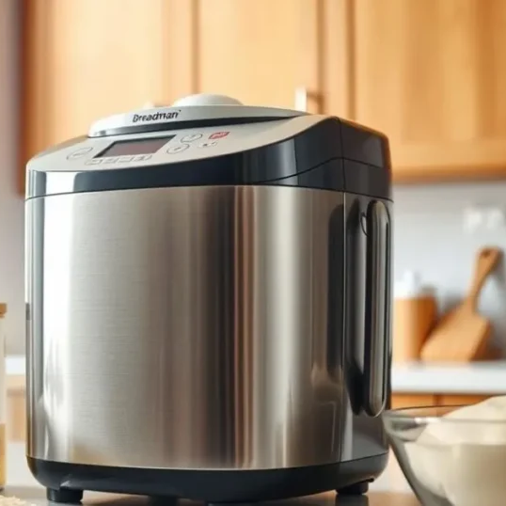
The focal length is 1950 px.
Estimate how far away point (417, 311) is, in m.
4.287
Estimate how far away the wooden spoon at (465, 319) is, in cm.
424.2
